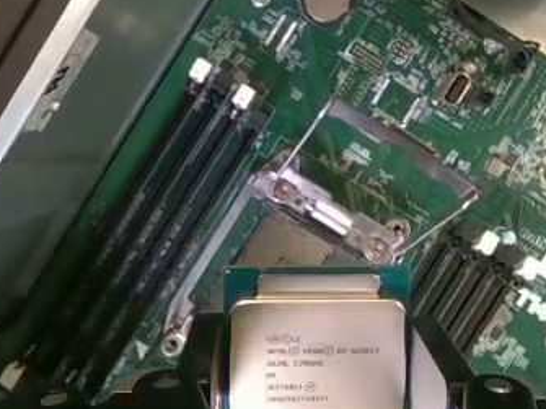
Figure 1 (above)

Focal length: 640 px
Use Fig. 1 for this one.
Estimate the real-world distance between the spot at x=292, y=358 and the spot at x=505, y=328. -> 17.0 centimetres
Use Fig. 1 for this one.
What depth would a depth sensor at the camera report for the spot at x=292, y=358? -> 14.2 centimetres
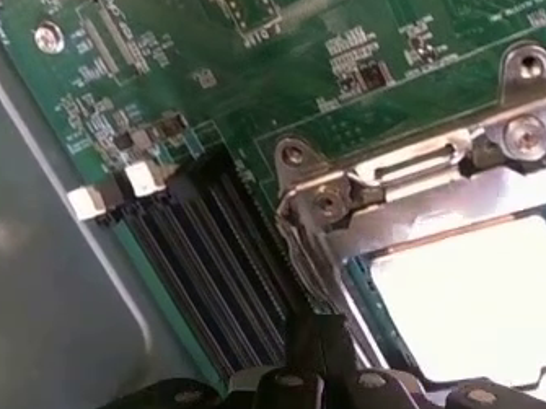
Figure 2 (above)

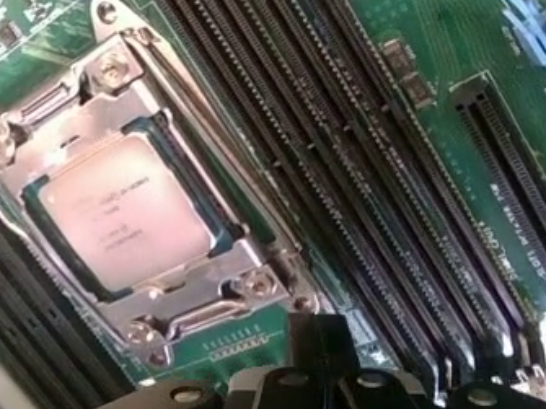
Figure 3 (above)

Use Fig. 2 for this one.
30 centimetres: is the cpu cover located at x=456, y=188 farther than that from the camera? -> No
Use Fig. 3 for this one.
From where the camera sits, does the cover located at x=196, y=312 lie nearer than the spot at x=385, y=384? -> No
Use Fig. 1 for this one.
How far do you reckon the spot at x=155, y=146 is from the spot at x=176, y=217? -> 3.1 centimetres
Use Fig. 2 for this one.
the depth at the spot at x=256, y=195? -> 16.4 centimetres
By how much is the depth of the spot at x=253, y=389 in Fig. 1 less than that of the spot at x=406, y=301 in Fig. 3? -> 2.7 centimetres
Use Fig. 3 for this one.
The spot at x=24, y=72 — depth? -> 17.1 centimetres
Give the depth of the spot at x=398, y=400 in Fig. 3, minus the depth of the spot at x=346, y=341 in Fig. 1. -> -3.7 centimetres
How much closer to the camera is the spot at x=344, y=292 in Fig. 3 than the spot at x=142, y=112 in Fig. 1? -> 9.4 centimetres
